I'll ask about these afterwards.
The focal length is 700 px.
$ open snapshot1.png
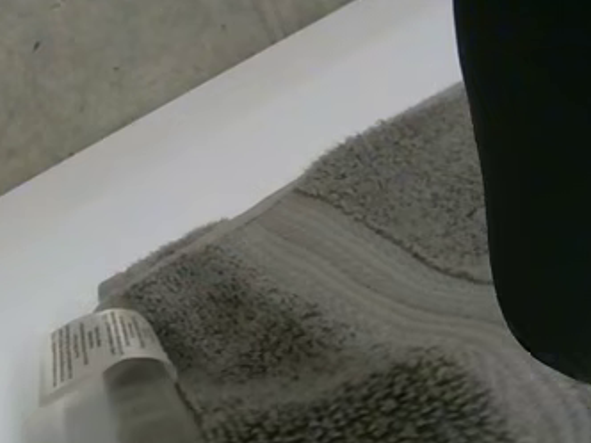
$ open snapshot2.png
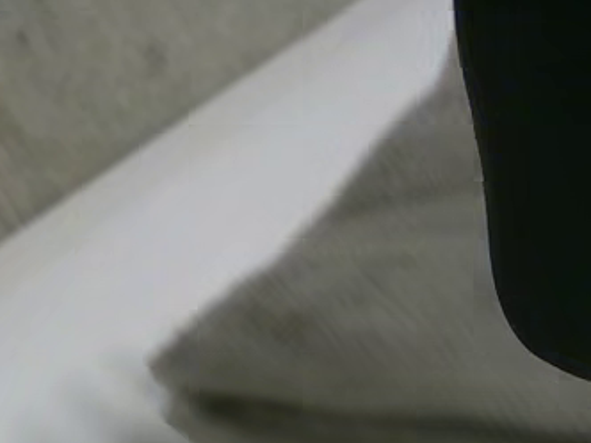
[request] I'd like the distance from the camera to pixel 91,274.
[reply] Roughly 462 millimetres.
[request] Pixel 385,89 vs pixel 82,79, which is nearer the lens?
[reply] Pixel 385,89.
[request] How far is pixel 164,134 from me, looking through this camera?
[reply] Roughly 705 millimetres.
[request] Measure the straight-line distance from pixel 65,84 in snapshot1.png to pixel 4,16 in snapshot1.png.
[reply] Roughly 76 millimetres.
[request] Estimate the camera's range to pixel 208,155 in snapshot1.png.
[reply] Roughly 479 millimetres.
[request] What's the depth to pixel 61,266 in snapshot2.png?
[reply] Roughly 500 millimetres.
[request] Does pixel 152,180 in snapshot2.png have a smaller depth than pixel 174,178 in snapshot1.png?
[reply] No.
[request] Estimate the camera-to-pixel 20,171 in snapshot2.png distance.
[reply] Roughly 628 millimetres.
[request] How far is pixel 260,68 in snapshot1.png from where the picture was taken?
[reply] Roughly 617 millimetres.
